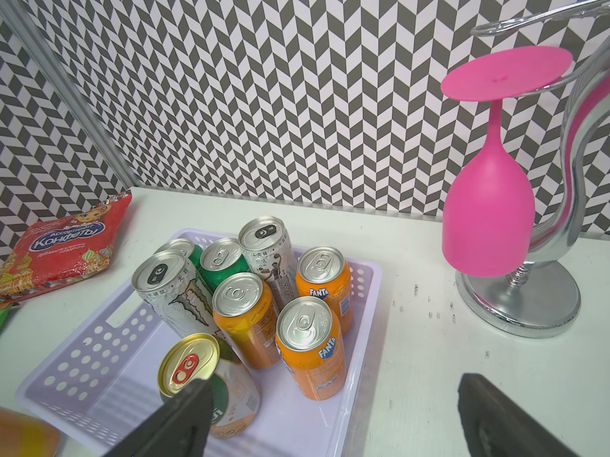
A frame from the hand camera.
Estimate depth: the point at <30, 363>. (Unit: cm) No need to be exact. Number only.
39
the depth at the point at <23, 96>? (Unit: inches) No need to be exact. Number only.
23
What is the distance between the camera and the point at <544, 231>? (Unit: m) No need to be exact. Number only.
0.28
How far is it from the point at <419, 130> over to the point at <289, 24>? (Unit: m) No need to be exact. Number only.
0.26
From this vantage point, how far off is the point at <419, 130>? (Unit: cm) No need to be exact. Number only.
42
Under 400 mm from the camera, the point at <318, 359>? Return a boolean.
True
